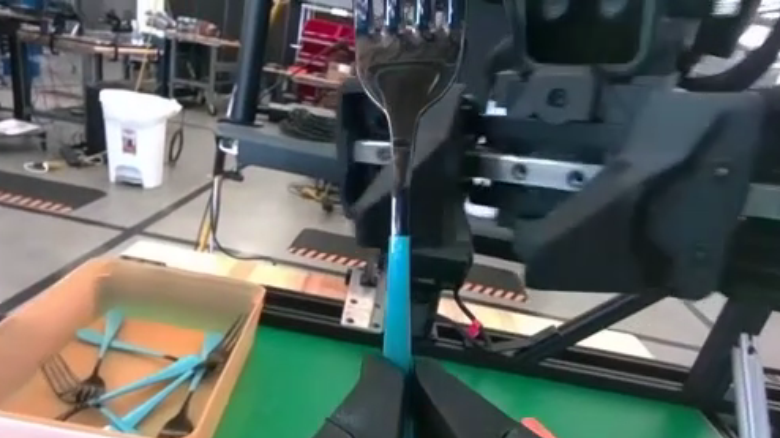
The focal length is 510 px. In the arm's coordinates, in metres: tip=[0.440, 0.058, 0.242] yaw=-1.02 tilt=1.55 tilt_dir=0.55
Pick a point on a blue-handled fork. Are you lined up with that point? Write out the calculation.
Blue-handled fork: pixel (409, 48)
Where the gripper would land if lowered vertically: (406, 378)
Gap right in the image ≈ -0.012 m
Gap up in the image ≈ 0.017 m
Image right, in the arm's axes = (cos(yaw), sin(yaw)) = (cos(-1.02), sin(-1.02)) = (0.523, -0.852)
Image up, in the arm's axes = (-sin(yaw), cos(yaw)) = (0.852, 0.523)
Move = gap right × image right + gap up × image up = -0.012 × (0.523, -0.852) + 0.017 × (0.852, 0.523) = (0.008, 0.019) m
New position = tip + move = (0.440, 0.058) + (0.008, 0.019) = (0.448, 0.077) m
Length of the move = √(0.008² + 0.019²) = 0.021 m
Lined up (within 0.02 m)? 0.021 ≥ 0.02, so no
